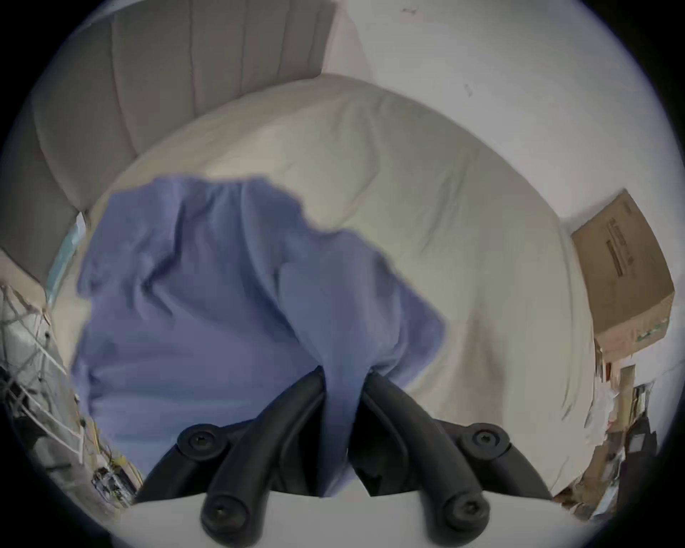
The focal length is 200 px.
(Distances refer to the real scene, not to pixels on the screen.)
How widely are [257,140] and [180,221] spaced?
187 mm

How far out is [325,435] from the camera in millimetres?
73

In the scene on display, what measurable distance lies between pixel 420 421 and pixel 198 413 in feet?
0.59

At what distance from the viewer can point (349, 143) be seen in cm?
31.3

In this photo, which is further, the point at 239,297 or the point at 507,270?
the point at 507,270

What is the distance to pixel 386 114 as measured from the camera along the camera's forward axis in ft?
1.44

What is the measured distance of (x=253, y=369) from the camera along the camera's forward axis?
0.15m

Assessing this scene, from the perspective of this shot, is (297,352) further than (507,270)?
No

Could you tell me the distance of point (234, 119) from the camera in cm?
28.8

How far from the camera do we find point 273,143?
270 mm

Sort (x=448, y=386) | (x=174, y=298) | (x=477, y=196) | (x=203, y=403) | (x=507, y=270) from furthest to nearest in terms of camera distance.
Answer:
(x=477, y=196) > (x=507, y=270) > (x=448, y=386) > (x=174, y=298) > (x=203, y=403)

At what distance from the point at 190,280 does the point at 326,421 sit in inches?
7.13

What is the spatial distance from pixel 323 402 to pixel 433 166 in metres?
0.45

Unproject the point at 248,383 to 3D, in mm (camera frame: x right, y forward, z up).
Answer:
(-80, 144, -92)

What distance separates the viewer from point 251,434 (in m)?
0.05

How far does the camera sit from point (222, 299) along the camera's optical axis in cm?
16.8

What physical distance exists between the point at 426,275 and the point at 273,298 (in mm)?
175

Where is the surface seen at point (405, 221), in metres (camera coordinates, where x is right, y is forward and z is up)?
(0.084, 0.261, 0.073)

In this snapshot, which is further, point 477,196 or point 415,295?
point 477,196

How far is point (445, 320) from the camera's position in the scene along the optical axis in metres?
0.21

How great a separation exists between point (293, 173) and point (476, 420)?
1.306 ft

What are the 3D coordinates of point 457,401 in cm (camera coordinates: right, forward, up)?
(13.1, 17.8, -14.4)

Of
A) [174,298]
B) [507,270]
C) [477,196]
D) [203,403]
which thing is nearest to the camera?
[203,403]
